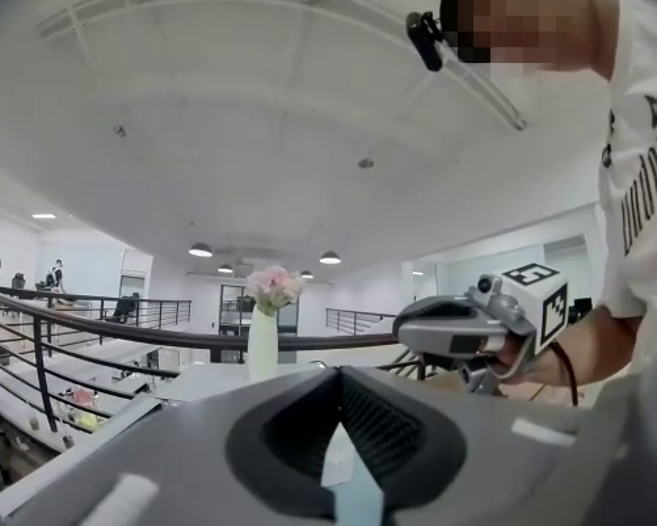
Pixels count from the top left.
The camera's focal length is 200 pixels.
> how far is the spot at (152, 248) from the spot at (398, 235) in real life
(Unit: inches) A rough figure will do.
about 247 inches
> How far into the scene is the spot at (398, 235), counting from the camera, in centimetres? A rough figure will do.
about 400 centimetres
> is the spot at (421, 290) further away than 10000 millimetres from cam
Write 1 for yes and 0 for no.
0
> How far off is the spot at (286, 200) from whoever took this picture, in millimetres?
about 4341 millimetres
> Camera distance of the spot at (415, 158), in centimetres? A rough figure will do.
about 296 centimetres
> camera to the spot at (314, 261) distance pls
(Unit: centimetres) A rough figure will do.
about 731 centimetres
